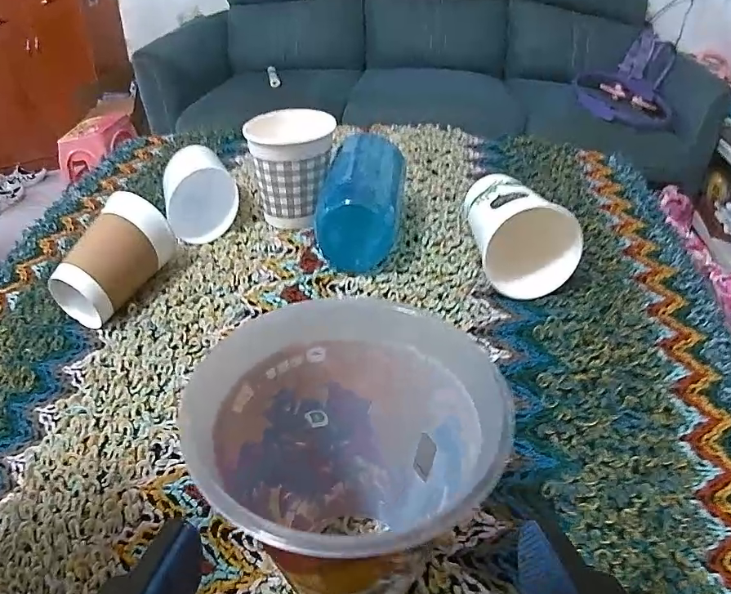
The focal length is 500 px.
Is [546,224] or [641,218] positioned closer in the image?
[546,224]

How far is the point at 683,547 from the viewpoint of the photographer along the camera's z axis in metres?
0.19

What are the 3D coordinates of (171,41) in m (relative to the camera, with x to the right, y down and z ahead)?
(-0.695, -0.974, 1.596)

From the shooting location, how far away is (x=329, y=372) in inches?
6.75

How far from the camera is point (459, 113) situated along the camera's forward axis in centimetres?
148.2

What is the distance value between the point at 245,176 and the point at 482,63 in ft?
5.44

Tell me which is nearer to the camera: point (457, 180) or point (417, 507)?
point (417, 507)

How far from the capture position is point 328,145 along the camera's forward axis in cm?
37.1

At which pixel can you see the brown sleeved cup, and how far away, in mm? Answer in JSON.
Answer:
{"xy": [108, 258], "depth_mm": 311}

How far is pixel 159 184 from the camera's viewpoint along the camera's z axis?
0.50 metres

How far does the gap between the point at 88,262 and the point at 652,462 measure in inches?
14.47

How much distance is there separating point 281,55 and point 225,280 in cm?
182.9

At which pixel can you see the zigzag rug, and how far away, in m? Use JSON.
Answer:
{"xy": [639, 432], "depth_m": 0.248}

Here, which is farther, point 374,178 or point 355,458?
point 374,178

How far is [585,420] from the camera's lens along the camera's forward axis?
25.7cm

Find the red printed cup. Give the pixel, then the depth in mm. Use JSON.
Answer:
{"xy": [348, 458], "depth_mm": 195}

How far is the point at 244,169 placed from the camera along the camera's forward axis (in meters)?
0.51

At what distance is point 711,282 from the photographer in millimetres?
1274

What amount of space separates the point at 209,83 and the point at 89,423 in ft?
6.03

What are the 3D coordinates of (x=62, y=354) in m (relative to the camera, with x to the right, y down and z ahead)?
(-0.214, 0.032, 0.309)

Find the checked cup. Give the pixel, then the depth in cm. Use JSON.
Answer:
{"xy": [287, 167], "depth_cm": 36.6}
